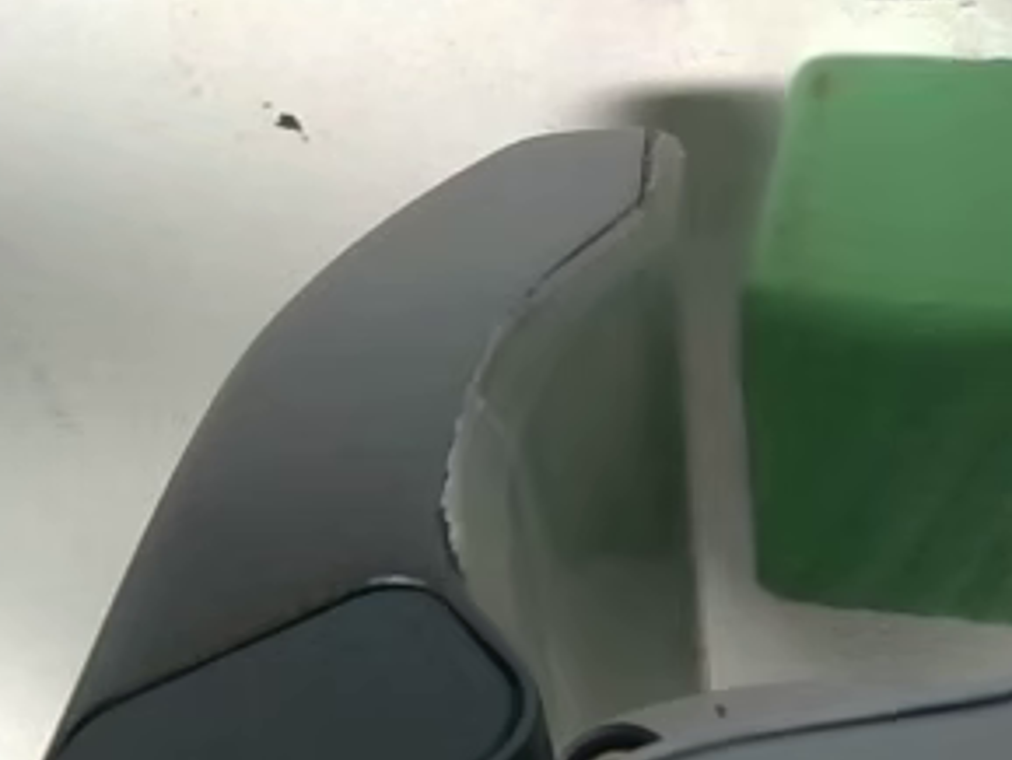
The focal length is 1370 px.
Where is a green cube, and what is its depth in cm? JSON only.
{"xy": [982, 334], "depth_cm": 10.7}
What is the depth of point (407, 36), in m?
0.152
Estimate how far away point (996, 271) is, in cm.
11.0
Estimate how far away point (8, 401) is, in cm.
20.5
